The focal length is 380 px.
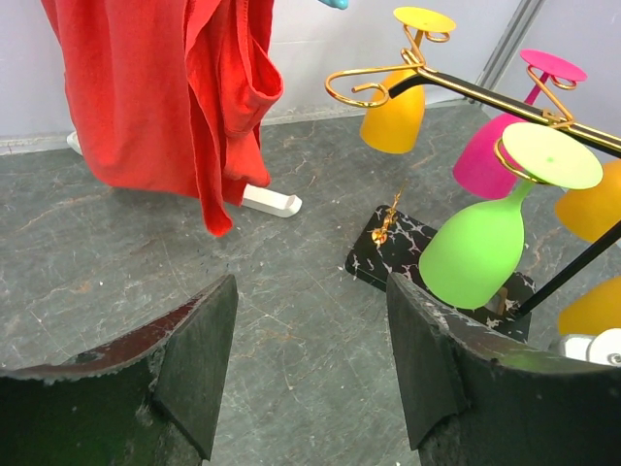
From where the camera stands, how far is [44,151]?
58.4cm

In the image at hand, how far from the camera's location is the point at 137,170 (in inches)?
17.57

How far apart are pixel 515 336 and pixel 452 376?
0.495m

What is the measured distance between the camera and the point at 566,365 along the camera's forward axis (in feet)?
0.203

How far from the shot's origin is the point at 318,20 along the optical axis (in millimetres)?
600

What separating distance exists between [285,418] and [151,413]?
37.5cm

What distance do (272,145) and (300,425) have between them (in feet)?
1.510

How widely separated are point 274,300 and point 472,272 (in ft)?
0.825

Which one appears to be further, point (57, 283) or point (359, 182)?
point (359, 182)

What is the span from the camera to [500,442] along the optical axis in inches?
2.47

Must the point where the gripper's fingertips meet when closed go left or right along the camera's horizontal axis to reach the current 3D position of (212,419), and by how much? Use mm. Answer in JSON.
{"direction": "left", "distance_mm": 29}

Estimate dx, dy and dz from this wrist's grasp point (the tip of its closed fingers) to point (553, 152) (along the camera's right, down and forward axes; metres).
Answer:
(0.181, -0.079, 0.134)

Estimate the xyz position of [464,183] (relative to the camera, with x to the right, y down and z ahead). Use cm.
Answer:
(19.9, -6.5, 50.8)

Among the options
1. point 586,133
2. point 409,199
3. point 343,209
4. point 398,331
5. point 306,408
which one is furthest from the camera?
point 409,199

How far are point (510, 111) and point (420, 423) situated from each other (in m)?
0.338

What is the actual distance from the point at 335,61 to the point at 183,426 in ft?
2.250

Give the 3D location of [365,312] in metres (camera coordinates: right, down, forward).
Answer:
(0.065, 0.106, 0.505)

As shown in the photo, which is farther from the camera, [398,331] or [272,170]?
[272,170]

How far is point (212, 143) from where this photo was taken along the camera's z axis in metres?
0.340

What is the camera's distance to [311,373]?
1.454 feet

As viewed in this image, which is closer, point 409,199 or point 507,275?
point 507,275

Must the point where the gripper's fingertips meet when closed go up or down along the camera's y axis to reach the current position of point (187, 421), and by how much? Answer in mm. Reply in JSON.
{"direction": "down", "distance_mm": 27}

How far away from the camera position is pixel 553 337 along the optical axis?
530mm

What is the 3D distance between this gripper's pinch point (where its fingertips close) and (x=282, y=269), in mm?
379

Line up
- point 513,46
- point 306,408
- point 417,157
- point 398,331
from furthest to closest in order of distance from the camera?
point 513,46
point 417,157
point 306,408
point 398,331

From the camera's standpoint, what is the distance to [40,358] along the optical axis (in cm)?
40.5

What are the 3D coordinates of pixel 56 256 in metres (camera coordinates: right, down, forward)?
(-0.333, 0.031, 0.480)
